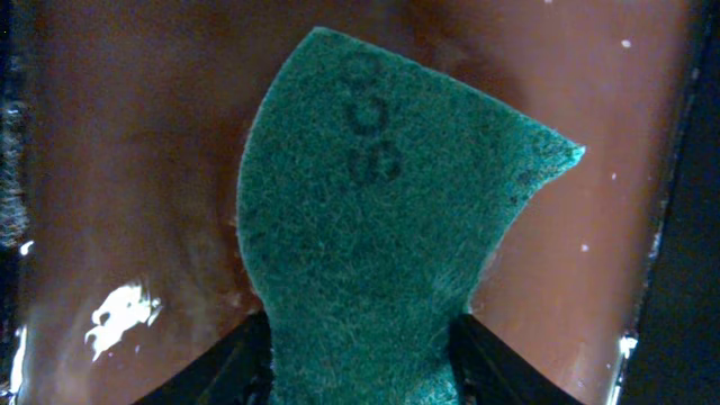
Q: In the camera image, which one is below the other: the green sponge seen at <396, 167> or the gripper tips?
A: the gripper tips
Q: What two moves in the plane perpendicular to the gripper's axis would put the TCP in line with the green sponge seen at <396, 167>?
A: 0.8 centimeters to the right; 4.3 centimeters up
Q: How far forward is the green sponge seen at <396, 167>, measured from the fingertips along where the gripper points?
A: 0.7 centimeters
